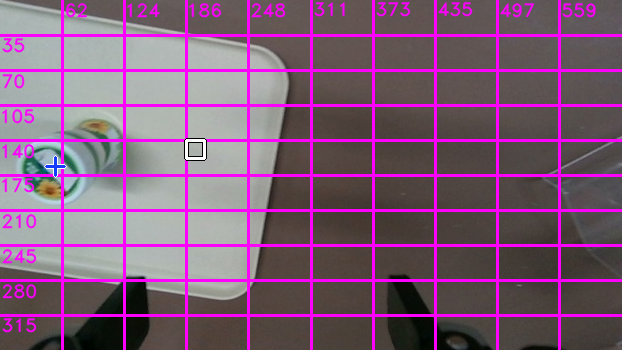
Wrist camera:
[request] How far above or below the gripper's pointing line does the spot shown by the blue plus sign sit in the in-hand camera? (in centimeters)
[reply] up 1.1 centimeters
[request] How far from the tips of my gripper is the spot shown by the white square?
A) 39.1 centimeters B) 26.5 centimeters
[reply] B
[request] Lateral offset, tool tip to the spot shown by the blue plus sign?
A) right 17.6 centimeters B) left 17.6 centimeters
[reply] B
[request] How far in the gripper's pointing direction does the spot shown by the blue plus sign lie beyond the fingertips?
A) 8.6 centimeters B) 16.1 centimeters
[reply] B
